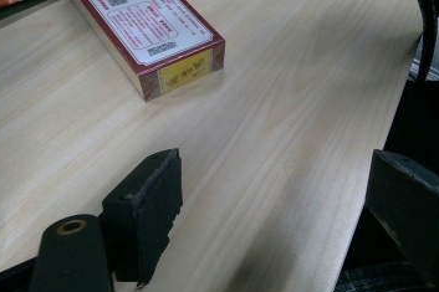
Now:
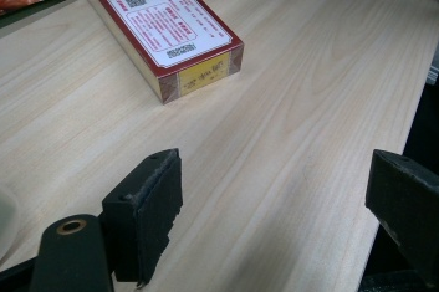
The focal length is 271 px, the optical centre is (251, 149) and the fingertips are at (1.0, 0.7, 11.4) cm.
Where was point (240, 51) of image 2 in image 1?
[222, 48]
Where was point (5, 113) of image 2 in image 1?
out of view
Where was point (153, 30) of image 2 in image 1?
[134, 28]
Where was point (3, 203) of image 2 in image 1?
out of view
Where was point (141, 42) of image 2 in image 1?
[121, 41]
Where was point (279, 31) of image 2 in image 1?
[262, 28]
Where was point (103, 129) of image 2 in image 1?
[85, 127]
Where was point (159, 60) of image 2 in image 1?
[140, 57]
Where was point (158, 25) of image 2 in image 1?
[139, 23]
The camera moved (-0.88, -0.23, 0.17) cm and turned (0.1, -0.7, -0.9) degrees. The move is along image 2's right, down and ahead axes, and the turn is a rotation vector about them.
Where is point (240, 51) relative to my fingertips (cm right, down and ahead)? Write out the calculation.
Match in image 1: (222, 48)
Lens distortion: small
With the camera's turn undone = (222, 48) rotated by (-0.1, 0.7, 0.9) degrees = (227, 48)
Shift in x = 227 − 240 = -13 px
Pixels from centre = 227 − 251 = -24 px
Depth = (focal length × move right − pixels from centre × move ahead) ÷ shift = (271 × (-0.88) − (-24) × 0.17) ÷ (-13) = (-238.48 − (-4.08)) ÷ (-13) = -234.4 ÷ (-13) = 18.0 cm
Right of the camera = (x − centre x) × depth ÷ focal length = (240 − 251) × 18.0 ÷ 271 = -0.7 cm
Down from the camera = (y − centre y) × depth ÷ focal length = (51 − 149) × 18.0 ÷ 271 = -6.5 cm
Offset = (right, down, depth) − fingertips = (-0.7, -6.5, 18.0) − (1.0, 0.7, 11.4) = (-1.7, -7.2, 6.6) cm
Between the fingers? no
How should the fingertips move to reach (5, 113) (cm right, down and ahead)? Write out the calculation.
Match in image 1: out of view, so can't triangulate
Estimated depth ≈ 14.7 cm
Right of the camera ≈ -13.5 cm
Down from the camera ≈ -2.0 cm
Offset = (right, down, depth) − fingertips = (-13.5, -2.0, 14.7) − (1.0, 0.7, 11.4) = (-14.5, -2.7, 3.3) cm
Between the fingers? no
